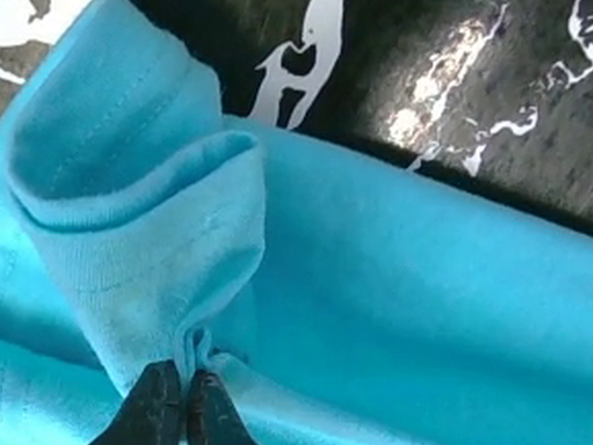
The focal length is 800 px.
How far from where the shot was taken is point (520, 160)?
0.571ft

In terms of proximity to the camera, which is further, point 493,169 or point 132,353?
point 493,169

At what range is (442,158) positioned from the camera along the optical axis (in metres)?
0.174

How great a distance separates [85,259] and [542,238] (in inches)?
3.85

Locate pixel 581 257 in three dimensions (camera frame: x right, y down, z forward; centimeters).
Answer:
(6.1, 0.8, 18.1)

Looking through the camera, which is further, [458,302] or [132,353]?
[458,302]

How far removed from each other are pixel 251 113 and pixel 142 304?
1.89 inches

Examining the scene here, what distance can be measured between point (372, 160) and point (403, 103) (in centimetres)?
1.3

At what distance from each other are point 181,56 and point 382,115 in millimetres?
43

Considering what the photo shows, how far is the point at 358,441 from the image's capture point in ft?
0.566

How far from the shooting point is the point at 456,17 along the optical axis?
0.163 meters

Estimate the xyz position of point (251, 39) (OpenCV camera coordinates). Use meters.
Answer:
(-0.010, -0.037, 0.165)

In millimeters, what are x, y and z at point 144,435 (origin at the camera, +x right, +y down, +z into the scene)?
(-20, 29, 104)

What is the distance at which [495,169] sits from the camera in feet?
0.573

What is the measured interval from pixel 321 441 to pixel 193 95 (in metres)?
0.077

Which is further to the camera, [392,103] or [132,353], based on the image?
[392,103]

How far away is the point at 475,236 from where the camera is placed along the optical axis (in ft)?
0.586

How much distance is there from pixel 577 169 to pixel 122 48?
96 mm

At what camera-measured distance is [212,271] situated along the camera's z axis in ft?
0.508

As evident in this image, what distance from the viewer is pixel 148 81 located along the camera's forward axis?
15.9 centimetres

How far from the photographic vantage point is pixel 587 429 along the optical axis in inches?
7.48
